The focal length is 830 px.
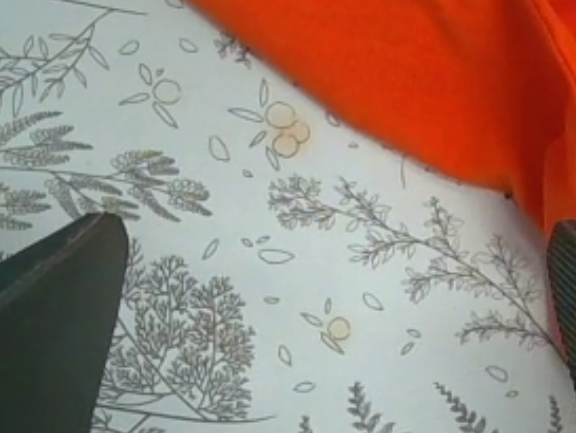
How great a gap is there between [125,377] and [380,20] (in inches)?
5.35

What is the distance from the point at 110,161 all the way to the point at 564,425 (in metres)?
0.18

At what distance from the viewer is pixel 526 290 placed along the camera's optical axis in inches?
11.26

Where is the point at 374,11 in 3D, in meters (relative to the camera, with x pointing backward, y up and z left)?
(-0.256, 0.065, -0.027)

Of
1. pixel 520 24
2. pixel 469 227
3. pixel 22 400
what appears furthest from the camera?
pixel 469 227

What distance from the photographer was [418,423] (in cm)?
28.1

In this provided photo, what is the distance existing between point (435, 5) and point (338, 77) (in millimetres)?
38

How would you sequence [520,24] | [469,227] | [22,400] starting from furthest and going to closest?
1. [469,227]
2. [520,24]
3. [22,400]

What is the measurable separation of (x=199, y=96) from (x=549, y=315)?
0.466 ft

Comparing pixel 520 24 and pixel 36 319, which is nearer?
pixel 36 319

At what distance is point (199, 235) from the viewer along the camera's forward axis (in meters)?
0.27

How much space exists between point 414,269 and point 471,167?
39 millimetres

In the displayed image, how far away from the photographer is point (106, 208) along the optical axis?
259 mm

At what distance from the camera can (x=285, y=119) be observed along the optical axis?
26.8cm

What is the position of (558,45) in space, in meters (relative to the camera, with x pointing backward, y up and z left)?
(-0.240, 0.051, -0.081)

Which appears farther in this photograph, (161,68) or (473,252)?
(473,252)

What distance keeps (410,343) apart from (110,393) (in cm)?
9.7

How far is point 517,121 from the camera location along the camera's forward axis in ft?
0.86

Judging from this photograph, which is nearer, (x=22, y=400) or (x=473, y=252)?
(x=22, y=400)

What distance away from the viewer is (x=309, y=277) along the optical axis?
0.27 meters

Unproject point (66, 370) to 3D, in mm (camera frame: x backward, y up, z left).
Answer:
(-125, -22, 32)

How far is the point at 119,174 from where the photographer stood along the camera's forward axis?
259 millimetres

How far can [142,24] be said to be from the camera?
0.847 feet
